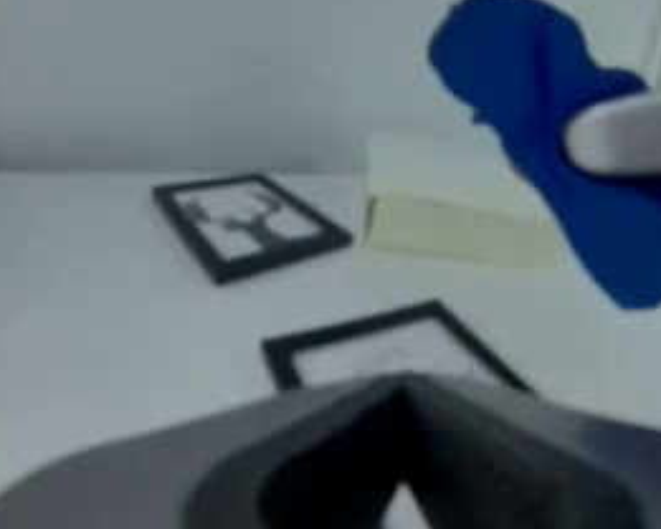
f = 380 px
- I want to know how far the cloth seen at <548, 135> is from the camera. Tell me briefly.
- It's roughly 112 mm from the lens.
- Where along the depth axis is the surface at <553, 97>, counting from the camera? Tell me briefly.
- The surface at <553, 97> sits about 107 mm away.
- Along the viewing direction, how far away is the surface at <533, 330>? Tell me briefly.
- 314 mm, roughly.
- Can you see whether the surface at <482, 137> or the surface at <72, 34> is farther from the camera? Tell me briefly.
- My answer is the surface at <482, 137>.
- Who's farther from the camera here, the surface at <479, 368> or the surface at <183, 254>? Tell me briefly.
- The surface at <183, 254>, I'd say.
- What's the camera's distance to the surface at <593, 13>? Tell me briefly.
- I'd estimate 789 mm.
